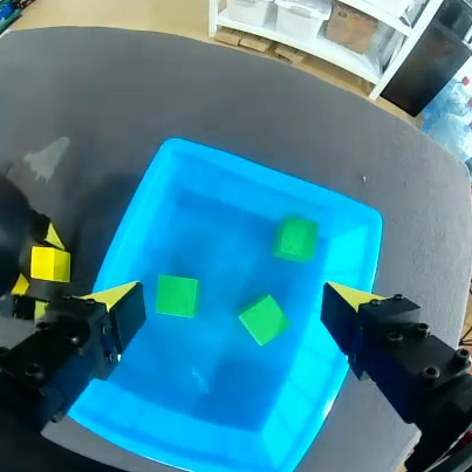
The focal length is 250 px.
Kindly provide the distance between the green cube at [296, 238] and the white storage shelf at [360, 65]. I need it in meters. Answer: ~1.43 m
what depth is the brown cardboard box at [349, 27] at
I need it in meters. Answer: ~1.05 m
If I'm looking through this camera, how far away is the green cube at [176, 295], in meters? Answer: ~0.16 m
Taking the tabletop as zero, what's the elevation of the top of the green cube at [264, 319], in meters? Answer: ~0.04 m
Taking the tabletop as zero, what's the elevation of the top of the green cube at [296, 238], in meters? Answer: ~0.04 m
